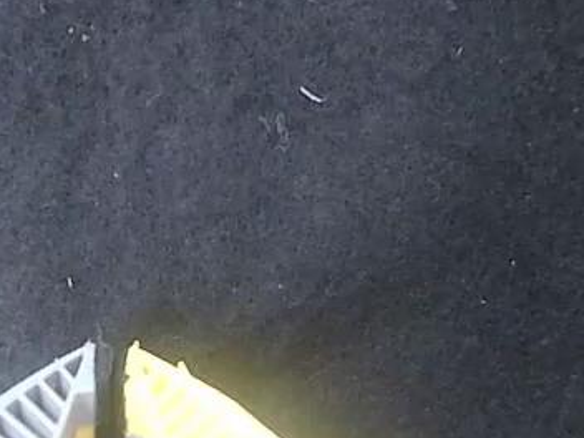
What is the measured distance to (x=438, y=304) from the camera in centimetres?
13.6

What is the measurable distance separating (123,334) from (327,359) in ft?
0.118

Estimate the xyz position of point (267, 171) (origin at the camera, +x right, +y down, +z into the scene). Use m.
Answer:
(-0.004, -0.008, 0.135)

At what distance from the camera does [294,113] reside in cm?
13.7

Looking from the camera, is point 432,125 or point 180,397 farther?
point 432,125

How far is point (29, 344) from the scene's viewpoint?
12.7cm

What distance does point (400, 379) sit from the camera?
0.442ft

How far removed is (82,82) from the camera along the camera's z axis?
13.3 cm

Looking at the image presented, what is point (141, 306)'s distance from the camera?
0.130 m

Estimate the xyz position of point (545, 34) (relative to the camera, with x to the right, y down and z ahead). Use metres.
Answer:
(0.044, -0.032, 0.143)

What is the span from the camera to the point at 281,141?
136 mm

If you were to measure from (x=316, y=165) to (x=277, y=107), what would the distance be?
1.2 centimetres

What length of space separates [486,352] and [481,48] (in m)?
0.053

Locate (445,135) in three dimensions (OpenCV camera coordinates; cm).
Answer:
(2.7, -1.5, 14.0)

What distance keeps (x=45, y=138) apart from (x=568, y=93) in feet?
0.303

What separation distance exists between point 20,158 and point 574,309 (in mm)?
100

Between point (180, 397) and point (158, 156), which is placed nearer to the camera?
point (180, 397)

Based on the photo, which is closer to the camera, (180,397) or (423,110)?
(180,397)

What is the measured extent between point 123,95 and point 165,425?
6.1 cm

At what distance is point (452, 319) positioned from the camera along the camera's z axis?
0.136 m

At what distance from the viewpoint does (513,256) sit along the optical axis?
13.8 centimetres
